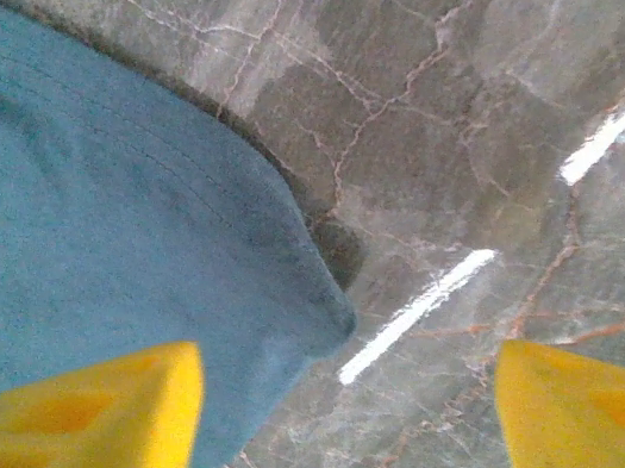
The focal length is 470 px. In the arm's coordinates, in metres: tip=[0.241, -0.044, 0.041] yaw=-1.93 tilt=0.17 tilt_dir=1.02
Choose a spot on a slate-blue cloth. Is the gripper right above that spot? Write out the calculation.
Slate-blue cloth: at (125, 225)
Going straight down, the gripper lands at: (359, 311)
Offset right in the image ≈ -0.063 m
Offset up in the image ≈ 0.013 m
Image right, in the arm's axes = (cos(yaw), sin(yaw)) = (cos(-1.93), sin(-1.93)) = (-0.352, -0.936)
Image up, in the arm's axes = (-sin(yaw), cos(yaw)) = (0.936, -0.352)
Move = offset right * image right + offset up * image up = -0.063 * (-0.352, -0.936) + 0.013 * (0.936, -0.352) = (0.034, 0.054) m
Target = tip + move = (0.241, -0.044) + (0.034, 0.054) = (0.275, 0.010) m
Length of the move = sqrt(0.034^2 + 0.054^2) = 0.064 m
Lined up (within 0.02 m)? 0.064 >= 0.02, so no
